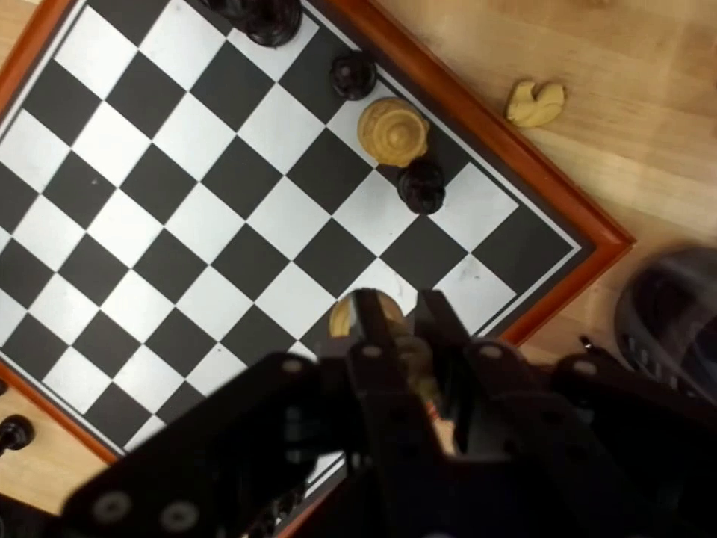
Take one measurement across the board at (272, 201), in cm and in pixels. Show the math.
True size ≈ 36.5 cm
Edges: (80, 439), (407, 36)
Size in the image = √((407 − 80)² + (439 − 36)²) = 519 px
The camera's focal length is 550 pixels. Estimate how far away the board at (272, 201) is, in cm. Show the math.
Distance from the camera = focal length × true size / size in the image = 550 × 36.5 / 519 = 38.7 cm
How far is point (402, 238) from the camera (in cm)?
34.5
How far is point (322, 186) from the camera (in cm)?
34.2
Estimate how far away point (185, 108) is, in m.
0.341
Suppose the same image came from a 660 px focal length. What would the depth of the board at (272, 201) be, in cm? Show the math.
Distance from the camera = focal length × true size / size in the image = 660 × 36.5 / 519 = 46.4 cm
